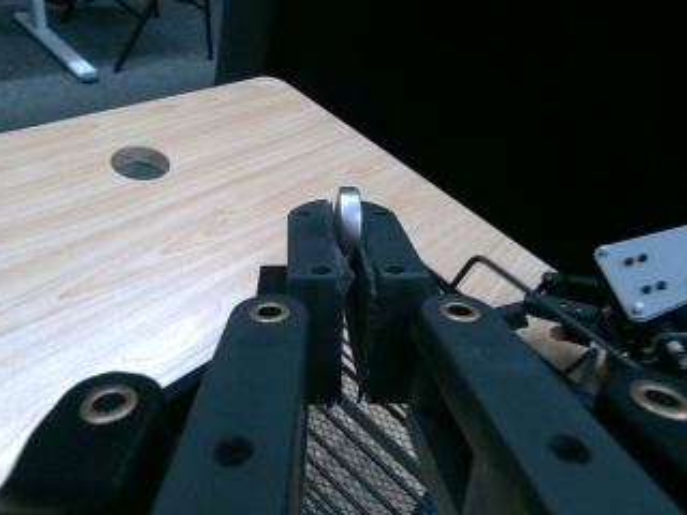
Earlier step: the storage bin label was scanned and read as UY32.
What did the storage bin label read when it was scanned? UY32
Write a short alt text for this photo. Black gripper holding a shiny silver object by a wooden table
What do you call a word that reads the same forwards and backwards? A palindrome
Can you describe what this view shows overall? A black two-fingered gripper is closed around a shiny silver object, above a light wood-grain table. Black wires or bars with a mesh-like surface behind them can be seen beneath the fingers, and other black equipment with a light grey plate is on the right. The background is mostly dark, with some furniture legs on a dark floor at the top left.
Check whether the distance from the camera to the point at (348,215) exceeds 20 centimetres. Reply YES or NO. NO
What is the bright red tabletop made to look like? It isn't red; it's light wood-grain.
